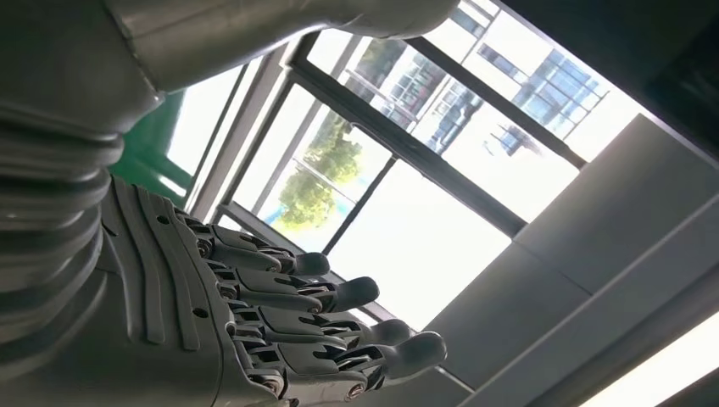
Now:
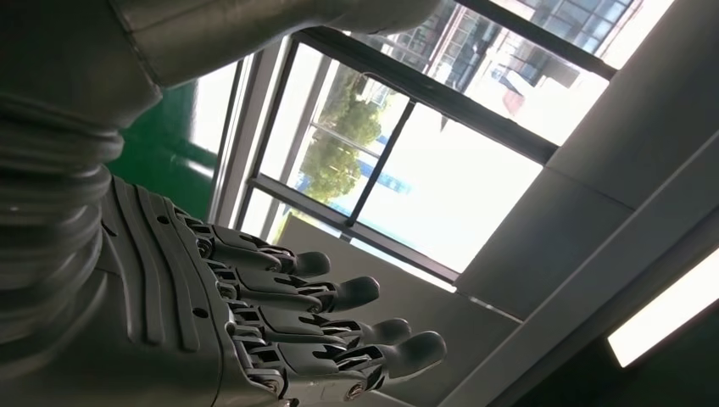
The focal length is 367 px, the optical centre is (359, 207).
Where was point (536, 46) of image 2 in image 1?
[514, 124]
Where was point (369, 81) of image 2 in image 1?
[356, 129]
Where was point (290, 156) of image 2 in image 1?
[268, 185]
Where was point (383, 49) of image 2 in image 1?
[373, 102]
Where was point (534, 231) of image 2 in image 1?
[495, 300]
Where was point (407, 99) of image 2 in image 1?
[390, 154]
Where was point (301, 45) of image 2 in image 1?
[295, 85]
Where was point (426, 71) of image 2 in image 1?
[411, 129]
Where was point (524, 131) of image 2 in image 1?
[497, 203]
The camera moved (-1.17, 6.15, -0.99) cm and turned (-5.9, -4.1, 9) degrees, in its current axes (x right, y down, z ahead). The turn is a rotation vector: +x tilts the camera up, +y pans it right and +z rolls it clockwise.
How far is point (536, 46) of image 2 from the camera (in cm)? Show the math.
Same point in image 1: (514, 124)
Lens distortion: small
With the camera's turn undone = (514, 124) rotated by (5.9, 4.1, -9) degrees = (533, 52)
Shift in y = 52 - 46 = 6 px, too small to triangulate
Depth ≈ 231.7 cm
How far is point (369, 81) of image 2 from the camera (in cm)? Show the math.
Same point in image 1: (356, 129)
Lens distortion: small
With the camera's turn undone = (356, 129) rotated by (5.9, 4.1, -9) degrees = (367, 88)
Shift in y = 88 - 81 = 7 px, too small to triangulate
Depth ≈ 269.6 cm
